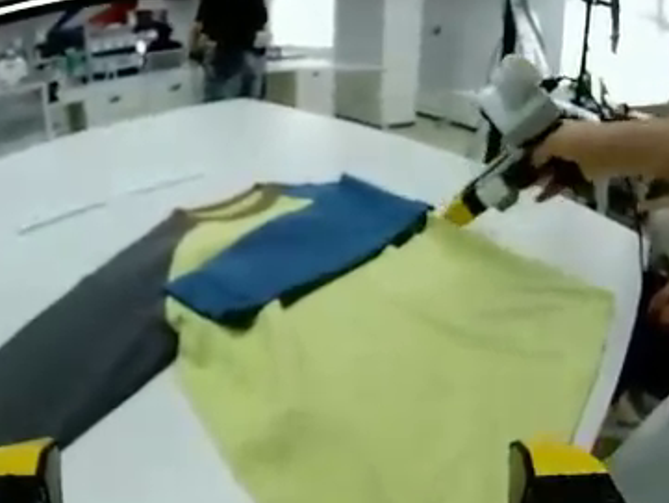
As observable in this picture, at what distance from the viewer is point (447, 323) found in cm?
30.2

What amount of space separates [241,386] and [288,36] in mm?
6119

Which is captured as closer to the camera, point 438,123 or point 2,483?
point 2,483

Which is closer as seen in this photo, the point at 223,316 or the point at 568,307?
the point at 223,316

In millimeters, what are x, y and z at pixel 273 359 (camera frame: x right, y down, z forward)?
(-39, 70, 249)

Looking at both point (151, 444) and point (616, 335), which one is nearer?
point (151, 444)

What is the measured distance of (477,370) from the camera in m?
0.260

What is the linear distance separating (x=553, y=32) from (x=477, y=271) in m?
4.820

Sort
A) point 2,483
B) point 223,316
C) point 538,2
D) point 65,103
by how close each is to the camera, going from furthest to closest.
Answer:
point 538,2 > point 65,103 > point 223,316 > point 2,483

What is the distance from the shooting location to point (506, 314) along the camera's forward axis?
1.035 ft

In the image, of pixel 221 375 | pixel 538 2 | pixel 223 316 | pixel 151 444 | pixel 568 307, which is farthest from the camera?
pixel 538 2

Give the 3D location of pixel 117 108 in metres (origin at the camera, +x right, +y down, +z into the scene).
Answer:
(-1.276, -0.895, 2.012)

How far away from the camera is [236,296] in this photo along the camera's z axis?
29.5 centimetres

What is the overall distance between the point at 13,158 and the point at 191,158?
1.684 ft

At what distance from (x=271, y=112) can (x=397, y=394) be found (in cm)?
91.3

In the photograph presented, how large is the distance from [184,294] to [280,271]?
8.3 cm

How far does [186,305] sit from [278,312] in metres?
0.074

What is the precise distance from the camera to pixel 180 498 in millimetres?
162

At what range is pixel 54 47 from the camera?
4173 millimetres

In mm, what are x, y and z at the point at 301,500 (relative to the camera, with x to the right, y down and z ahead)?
(-13, 124, 169)

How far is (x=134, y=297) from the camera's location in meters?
0.293

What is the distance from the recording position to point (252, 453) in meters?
0.189

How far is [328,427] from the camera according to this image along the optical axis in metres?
0.211
